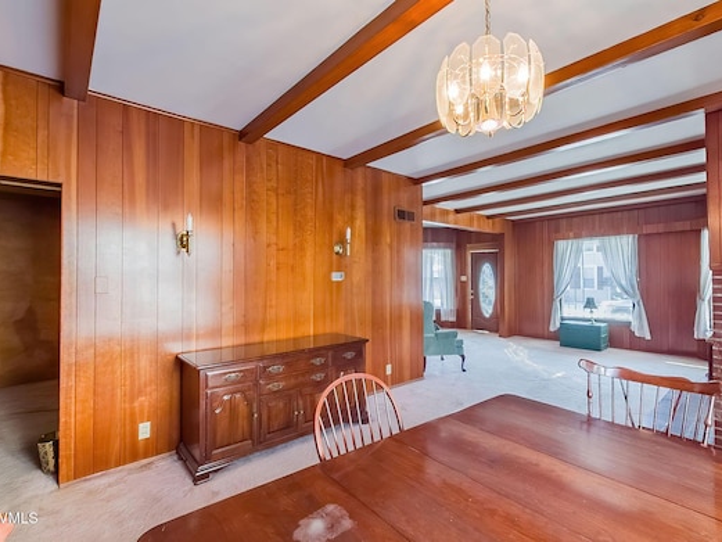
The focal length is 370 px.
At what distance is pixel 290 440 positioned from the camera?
2.95 m

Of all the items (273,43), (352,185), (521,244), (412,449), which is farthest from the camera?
(521,244)

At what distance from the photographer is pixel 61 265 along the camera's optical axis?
8.19 feet

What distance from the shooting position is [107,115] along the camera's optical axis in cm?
266

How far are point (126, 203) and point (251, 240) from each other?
0.97 m

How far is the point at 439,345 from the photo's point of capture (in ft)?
17.6

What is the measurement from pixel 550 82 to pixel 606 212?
5.66 m

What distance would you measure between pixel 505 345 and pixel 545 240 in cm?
252

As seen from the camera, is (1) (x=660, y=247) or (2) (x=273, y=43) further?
(1) (x=660, y=247)

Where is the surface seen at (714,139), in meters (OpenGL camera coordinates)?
(2.68, 1.00, -2.68)

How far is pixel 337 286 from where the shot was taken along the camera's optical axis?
3966 mm

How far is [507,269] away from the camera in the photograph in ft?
26.7

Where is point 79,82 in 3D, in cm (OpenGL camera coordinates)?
(-172, 115, -229)

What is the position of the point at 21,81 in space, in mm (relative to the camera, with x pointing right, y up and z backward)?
(-2141, 1200, -2372)

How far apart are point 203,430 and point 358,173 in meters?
2.95

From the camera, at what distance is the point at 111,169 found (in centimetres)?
268

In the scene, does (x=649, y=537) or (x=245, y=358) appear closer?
(x=649, y=537)

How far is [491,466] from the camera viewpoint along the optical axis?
125cm

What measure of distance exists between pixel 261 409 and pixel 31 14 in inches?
104

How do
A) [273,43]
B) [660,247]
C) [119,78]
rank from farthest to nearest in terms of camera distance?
1. [660,247]
2. [119,78]
3. [273,43]

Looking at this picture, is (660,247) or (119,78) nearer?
(119,78)

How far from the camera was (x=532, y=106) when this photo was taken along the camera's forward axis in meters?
1.54

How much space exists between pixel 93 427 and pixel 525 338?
7589mm
